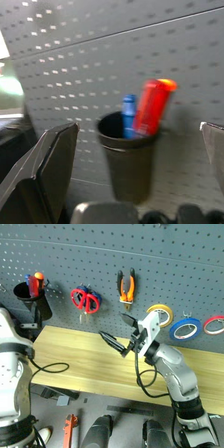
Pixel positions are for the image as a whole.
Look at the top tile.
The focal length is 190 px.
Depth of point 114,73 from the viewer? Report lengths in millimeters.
About 304 millimeters

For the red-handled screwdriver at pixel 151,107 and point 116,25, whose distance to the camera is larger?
Point 116,25

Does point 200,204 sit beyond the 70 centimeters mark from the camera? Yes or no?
No

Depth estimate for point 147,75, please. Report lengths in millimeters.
About 275 millimeters

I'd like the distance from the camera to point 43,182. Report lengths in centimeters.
About 6.6 centimeters

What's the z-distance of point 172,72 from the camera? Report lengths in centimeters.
About 25.4 centimeters

